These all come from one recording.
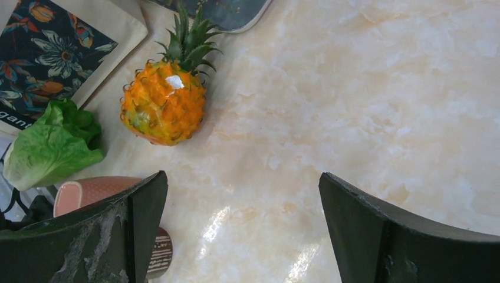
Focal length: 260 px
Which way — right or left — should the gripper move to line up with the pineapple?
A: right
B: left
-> B
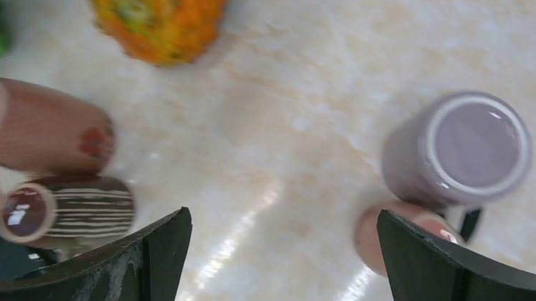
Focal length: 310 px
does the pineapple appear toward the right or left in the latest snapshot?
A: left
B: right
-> A
